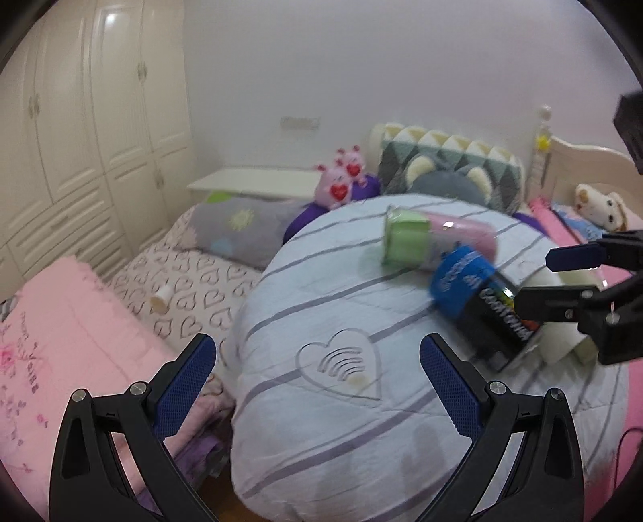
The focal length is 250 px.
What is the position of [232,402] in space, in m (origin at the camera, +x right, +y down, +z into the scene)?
(-0.227, 0.376, 0.569)

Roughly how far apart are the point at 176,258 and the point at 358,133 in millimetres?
1103

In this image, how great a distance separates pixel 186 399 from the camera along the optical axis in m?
0.074

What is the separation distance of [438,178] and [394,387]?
88.8 centimetres

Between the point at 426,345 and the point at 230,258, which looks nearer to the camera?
the point at 426,345

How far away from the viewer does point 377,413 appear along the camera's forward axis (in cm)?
14.6

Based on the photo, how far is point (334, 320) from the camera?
8.51 inches

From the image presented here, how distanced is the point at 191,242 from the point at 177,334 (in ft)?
1.713

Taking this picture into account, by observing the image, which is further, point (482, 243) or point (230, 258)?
point (230, 258)

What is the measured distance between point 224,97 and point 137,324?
151.3 cm

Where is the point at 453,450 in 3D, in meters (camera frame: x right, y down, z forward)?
(0.094, 0.128, 0.113)

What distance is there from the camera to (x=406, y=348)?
0.189m

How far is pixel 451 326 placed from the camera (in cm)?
20.3

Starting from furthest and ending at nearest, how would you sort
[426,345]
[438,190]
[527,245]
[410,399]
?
[438,190], [527,245], [410,399], [426,345]

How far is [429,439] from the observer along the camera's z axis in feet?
0.407

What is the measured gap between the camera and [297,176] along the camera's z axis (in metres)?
1.329

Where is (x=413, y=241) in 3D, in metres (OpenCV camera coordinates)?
(0.100, -0.022, 0.241)

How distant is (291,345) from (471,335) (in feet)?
0.504

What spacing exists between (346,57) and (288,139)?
1.991 feet

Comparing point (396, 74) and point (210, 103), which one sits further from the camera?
point (210, 103)

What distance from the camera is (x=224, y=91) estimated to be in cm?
127.6

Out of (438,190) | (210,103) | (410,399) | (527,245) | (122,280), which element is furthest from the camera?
(210,103)

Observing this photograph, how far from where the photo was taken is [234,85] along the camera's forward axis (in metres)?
1.229
